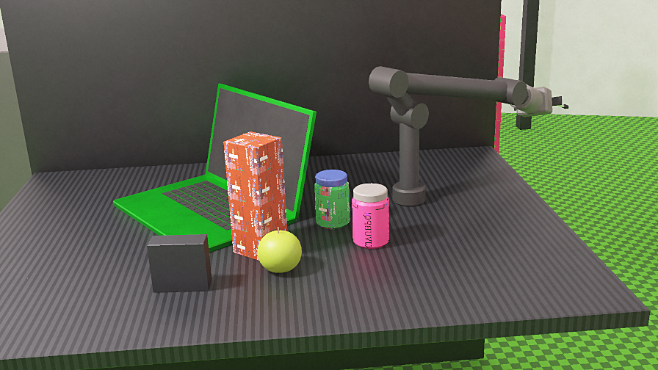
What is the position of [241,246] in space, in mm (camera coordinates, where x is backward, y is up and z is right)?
(-1296, -109, -156)

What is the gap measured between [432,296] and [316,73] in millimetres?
773

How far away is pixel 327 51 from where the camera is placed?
5.682 ft

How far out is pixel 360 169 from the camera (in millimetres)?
1708

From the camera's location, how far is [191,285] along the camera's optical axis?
1180 mm

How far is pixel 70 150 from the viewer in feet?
5.787

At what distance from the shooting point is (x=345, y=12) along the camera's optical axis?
67.07 inches

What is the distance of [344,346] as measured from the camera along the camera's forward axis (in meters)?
1.063

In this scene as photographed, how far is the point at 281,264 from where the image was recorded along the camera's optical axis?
3.945ft

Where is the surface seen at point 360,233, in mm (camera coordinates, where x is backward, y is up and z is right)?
(-1300, -86, 56)

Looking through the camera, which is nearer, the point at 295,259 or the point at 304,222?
the point at 295,259

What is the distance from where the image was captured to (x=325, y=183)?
1.360 metres

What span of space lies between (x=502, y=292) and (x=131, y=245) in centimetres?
67.6

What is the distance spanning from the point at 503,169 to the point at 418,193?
0.302m

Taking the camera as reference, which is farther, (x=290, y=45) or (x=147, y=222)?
(x=290, y=45)

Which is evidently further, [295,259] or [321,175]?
[321,175]

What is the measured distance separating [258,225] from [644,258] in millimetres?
1870
